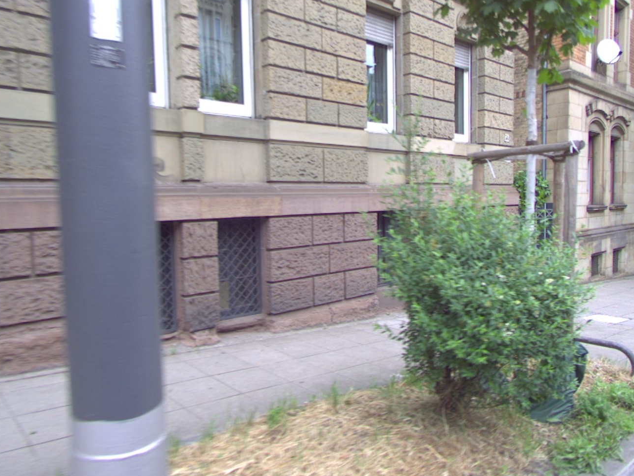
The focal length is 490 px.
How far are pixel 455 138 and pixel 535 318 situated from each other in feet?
10.2

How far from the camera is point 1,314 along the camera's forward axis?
12.7ft

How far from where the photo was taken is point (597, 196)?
1407 cm

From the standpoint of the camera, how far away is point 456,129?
28.0 ft

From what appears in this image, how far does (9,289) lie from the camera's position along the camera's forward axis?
3.90 meters

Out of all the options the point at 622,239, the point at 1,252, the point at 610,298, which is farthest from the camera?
the point at 622,239

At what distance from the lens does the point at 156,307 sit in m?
5.45

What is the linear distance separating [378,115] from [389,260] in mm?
859

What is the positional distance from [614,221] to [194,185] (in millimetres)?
13495

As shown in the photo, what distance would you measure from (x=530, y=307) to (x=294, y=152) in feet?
17.2

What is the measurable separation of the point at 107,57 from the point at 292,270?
4.48m

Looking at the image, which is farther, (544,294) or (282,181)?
(544,294)

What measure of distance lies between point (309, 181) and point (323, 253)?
915 mm

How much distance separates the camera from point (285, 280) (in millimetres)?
5957

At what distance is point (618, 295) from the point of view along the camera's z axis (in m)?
11.0

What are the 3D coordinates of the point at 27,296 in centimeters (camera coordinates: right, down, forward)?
(-246, 48, 401)

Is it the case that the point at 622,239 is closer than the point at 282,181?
No

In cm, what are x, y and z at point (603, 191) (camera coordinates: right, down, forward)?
(797, -124, 1396)

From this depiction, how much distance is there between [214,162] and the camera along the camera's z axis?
17.8 ft

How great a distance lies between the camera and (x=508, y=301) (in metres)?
9.33

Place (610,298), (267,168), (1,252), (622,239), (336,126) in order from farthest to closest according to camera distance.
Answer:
(622,239) > (610,298) > (336,126) > (267,168) > (1,252)

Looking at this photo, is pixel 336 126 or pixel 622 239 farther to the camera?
pixel 622 239

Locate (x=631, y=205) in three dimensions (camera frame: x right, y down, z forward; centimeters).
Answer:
(954, -94, 1531)
